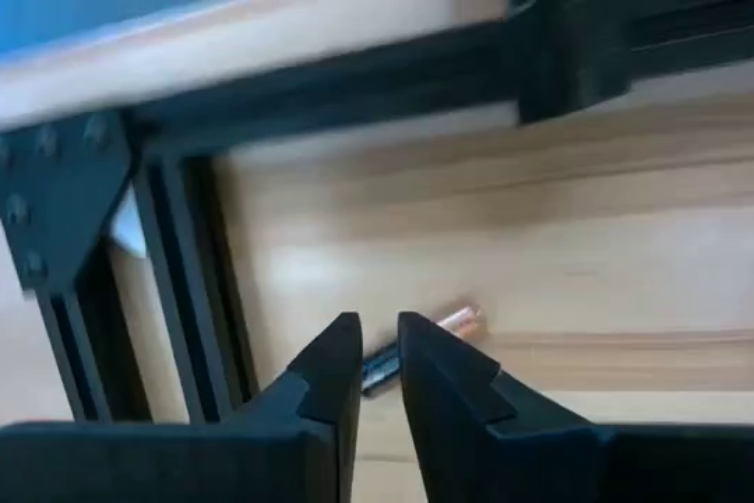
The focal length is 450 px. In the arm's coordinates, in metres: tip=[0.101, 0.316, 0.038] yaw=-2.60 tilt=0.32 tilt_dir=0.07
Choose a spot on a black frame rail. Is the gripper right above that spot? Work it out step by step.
Black frame rail: at (556, 57)
Where the gripper would land: (414, 283)
Error right in the picture: about 0.036 m
Error up in the picture: about 0.065 m
Picture right, in the arm's axes = (cos(yaw), sin(yaw)) = (cos(-2.60), sin(-2.60)) = (-0.857, -0.516)
Picture up, in the arm's axes = (-sin(yaw), cos(yaw)) = (0.516, -0.857)
Move = error right * picture right + error up * picture up = 0.036 * (-0.857, -0.516) + 0.065 * (0.516, -0.857) = (0.003, -0.074) m
New position = tip + move = (0.101, 0.316) + (0.003, -0.074) = (0.104, 0.242) m
Distance to move = sqrt(0.003^2 + (-0.074)^2) = 0.074 m
Lined up (within 0.02 m)? 0.074 >= 0.02, so no
